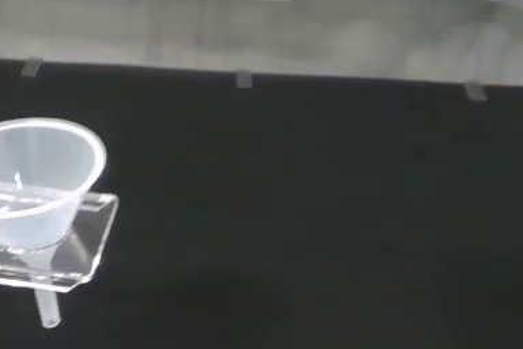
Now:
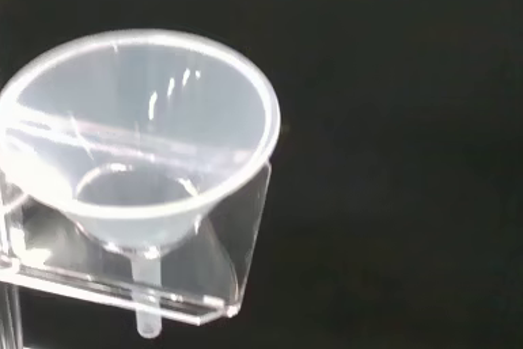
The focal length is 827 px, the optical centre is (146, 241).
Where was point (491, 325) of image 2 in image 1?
[331, 334]
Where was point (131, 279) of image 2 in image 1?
[27, 267]
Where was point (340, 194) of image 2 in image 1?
[219, 251]
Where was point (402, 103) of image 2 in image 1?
[270, 184]
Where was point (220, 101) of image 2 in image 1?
[75, 155]
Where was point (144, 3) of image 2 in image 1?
hidden
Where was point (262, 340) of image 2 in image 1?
out of view
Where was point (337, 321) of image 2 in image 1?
[215, 339]
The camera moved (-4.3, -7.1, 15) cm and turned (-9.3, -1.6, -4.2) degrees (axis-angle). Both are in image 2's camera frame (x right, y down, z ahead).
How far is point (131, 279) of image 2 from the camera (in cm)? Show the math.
Match in image 1: (27, 267)
Lens distortion: small
Without the rotation = (27, 267) rotated by (9.3, 1.6, 4.2) degrees = (53, 124)
Disparity in y = 124 − 279 = -155 px
Pixels from centre = 124 − 241 = -117 px
Depth = (focal length × move down − pixels from centre × move ahead) ÷ disparity = (827 × (-7.1) − (-117) × 15) ÷ (-155) = (-5871.7 − (-1755)) ÷ (-155) = -4116.7 ÷ (-155) = 26.6 cm
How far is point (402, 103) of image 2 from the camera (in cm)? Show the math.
Match in image 1: (270, 184)
Lens distortion: small
Without the rotation = (270, 184) rotated by (9.3, 1.6, 4.2) degrees = (306, 56)
Disparity in x = 306 − 402 = -96 px
Pixels from centre = 306 − 146 = 160 px
Depth = (focal length × move right − pixels from centre × move ahead) ÷ disparity = (827 × (-4.3) − 160 × 15) ÷ (-96) = (-3556.1 − 2400) ÷ (-96) = -5956.1 ÷ (-96) = 62.0 cm
